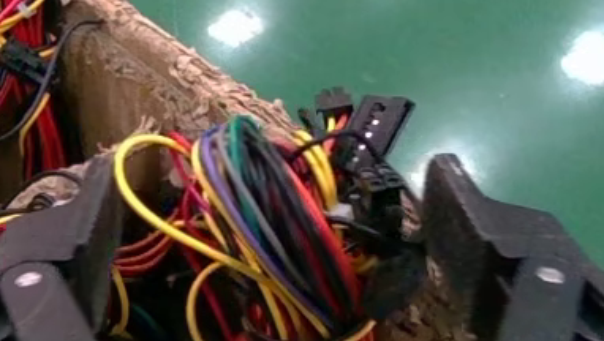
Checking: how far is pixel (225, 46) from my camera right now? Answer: Approximately 161.7 cm.
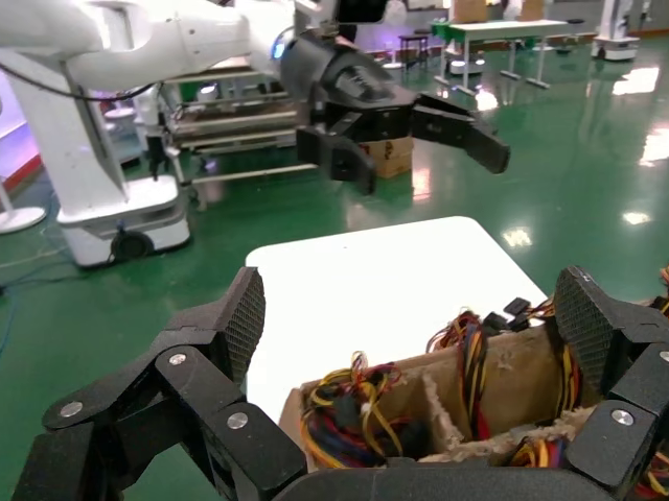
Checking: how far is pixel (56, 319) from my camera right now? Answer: Approximately 192.7 cm.
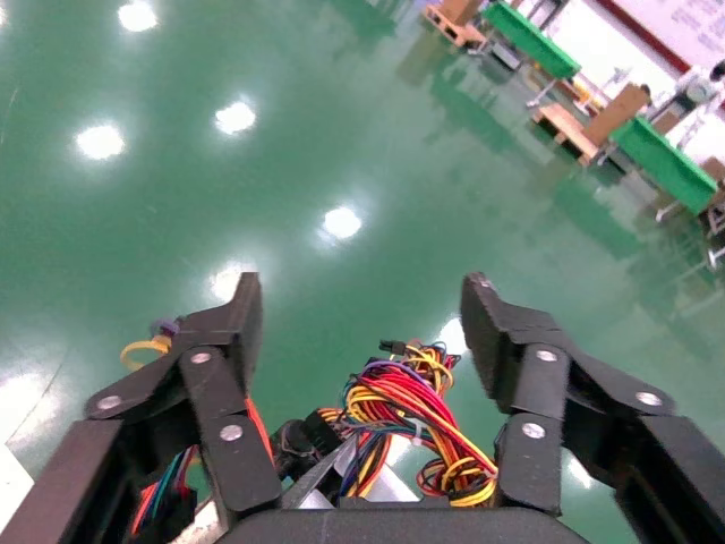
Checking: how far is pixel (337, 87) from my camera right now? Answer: Approximately 304.5 cm.
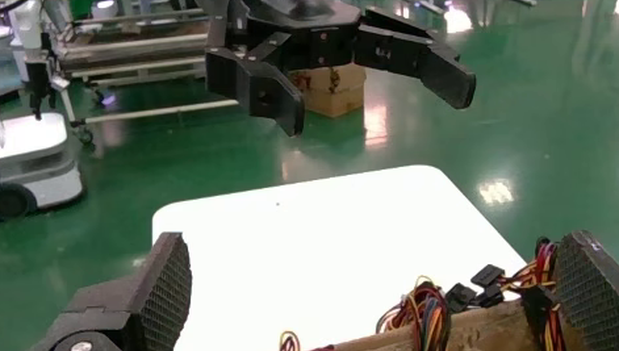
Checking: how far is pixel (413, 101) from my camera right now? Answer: Approximately 306.0 cm.
